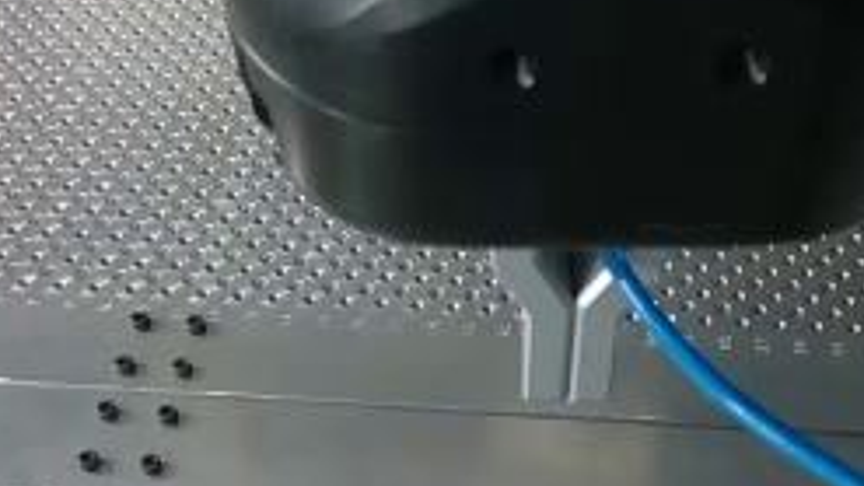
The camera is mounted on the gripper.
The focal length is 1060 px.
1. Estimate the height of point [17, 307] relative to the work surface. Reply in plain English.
Its height is 0.000 meters.
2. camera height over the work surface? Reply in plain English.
It's 0.441 meters up.
